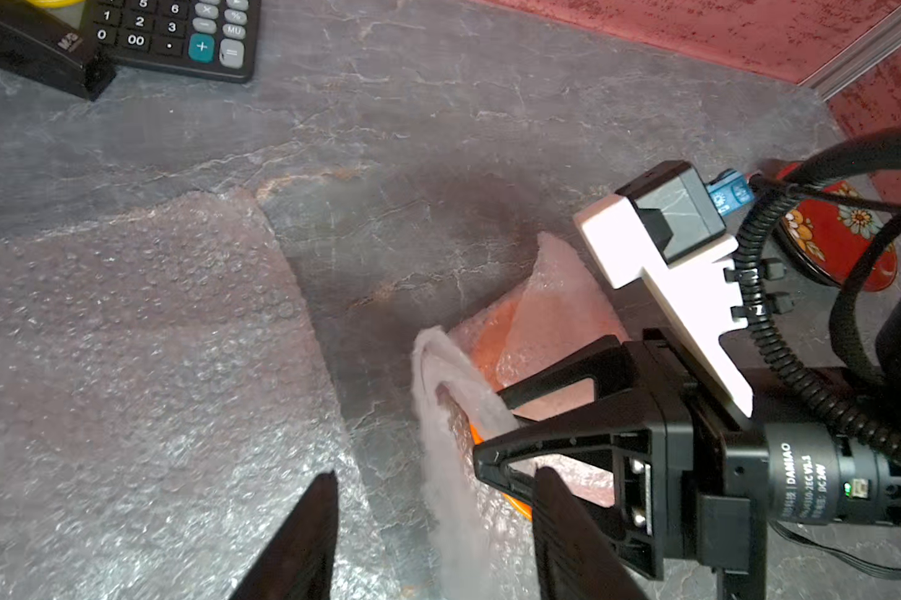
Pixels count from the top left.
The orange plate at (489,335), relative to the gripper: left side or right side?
Right
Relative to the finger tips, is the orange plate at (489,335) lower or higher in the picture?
Higher
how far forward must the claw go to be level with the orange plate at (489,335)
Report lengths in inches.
About 6.7 inches
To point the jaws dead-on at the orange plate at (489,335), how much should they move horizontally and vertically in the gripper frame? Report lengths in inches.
1.4 inches to the right, 3.6 inches down
